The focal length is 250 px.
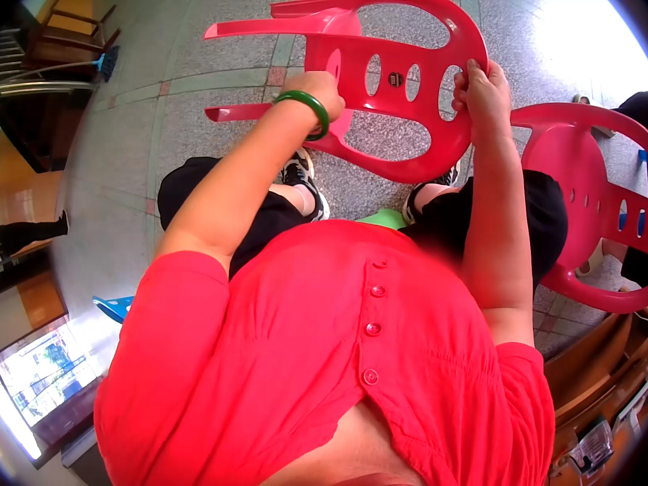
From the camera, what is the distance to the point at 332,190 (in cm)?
75.8

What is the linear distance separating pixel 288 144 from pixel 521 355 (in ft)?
1.080

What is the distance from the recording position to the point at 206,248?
0.232 metres

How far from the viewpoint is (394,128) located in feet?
2.159

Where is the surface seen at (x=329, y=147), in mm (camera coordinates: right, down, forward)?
(17, -262, 649)

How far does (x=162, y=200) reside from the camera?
398 mm

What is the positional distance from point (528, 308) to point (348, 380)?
24.0 centimetres

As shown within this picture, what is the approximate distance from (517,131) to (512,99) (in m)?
0.110

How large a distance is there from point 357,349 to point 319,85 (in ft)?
1.007

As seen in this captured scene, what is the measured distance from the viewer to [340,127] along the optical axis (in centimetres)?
60.2

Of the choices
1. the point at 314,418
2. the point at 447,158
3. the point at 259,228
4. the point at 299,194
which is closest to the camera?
the point at 314,418

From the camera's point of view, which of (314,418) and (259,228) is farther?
(259,228)

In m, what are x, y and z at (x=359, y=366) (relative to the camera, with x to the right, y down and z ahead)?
(0.025, 0.087, 0.160)

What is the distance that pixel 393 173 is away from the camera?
45.4 centimetres

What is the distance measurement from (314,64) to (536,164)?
466 millimetres

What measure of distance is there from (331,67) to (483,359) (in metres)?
0.438

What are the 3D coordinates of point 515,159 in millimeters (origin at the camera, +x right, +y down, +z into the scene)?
(215, -93, 205)

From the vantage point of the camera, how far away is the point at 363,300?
21.0cm

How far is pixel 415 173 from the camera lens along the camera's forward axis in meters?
0.396

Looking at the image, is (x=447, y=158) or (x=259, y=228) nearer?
(x=447, y=158)

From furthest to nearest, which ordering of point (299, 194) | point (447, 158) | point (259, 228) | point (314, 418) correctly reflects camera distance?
point (299, 194) → point (259, 228) → point (447, 158) → point (314, 418)

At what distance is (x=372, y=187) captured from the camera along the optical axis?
2.370ft
